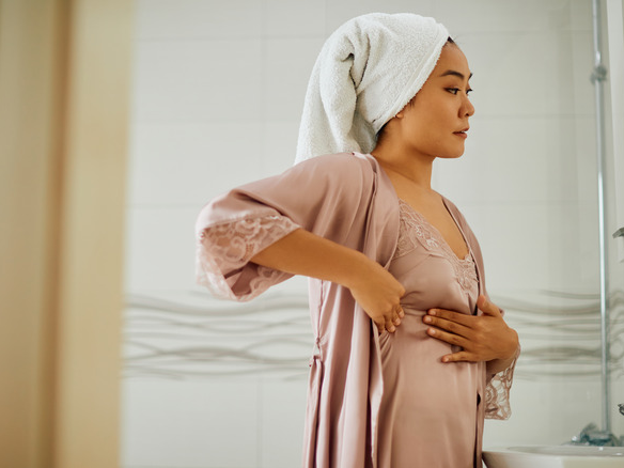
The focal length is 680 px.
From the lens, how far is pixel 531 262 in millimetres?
2100

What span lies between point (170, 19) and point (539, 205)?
1333mm

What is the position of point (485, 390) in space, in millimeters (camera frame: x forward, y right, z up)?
(1245, 317, -286)

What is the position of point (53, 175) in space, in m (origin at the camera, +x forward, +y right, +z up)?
(0.35, -0.13, 0.03)

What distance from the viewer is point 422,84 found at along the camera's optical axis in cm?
117

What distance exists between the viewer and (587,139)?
83.4 inches

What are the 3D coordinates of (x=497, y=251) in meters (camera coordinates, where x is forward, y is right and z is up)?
(2.12, 0.58, -0.05)

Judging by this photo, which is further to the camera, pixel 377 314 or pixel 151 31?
pixel 151 31

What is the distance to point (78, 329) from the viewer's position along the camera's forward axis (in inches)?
13.6

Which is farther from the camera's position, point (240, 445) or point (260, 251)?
point (240, 445)

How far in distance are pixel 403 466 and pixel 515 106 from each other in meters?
1.47

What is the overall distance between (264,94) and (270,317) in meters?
0.72

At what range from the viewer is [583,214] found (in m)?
2.10

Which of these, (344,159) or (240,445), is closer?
(344,159)

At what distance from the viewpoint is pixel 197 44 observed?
2239mm

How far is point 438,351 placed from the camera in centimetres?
105

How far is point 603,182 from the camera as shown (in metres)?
2.04

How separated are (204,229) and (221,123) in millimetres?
1361

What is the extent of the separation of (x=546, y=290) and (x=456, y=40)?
844 millimetres

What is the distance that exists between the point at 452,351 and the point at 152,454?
53.2 inches

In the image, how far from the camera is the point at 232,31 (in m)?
2.23
